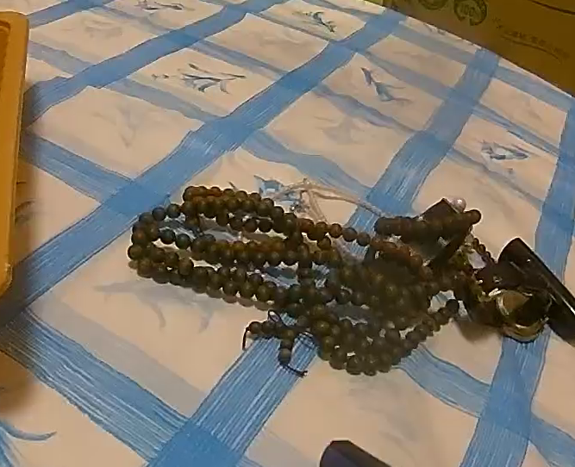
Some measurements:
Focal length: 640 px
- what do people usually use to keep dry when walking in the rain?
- An umbrella or raincoat
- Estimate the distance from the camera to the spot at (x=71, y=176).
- 36.3 centimetres
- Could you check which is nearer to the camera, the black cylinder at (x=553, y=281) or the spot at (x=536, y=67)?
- the black cylinder at (x=553, y=281)
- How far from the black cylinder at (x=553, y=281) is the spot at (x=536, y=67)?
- 40.7 centimetres
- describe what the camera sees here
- A heap of dark brown beaded strings lies on a blue and white checked tablecloth, with some dark shiny items beside it and the edge of an orange-yellow object at the left.
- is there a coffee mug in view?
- No, there's no coffee mug in view.
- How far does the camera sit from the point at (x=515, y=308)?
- 35.6 centimetres
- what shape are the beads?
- The beads are round.
